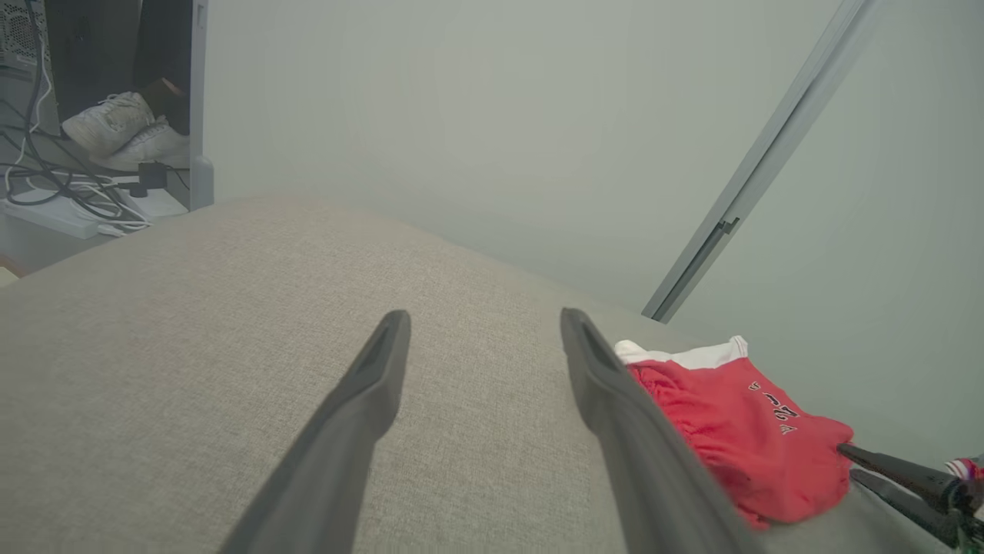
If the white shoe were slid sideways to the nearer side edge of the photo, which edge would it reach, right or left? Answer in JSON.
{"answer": "left"}
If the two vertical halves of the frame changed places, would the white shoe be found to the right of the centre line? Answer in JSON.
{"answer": "yes"}
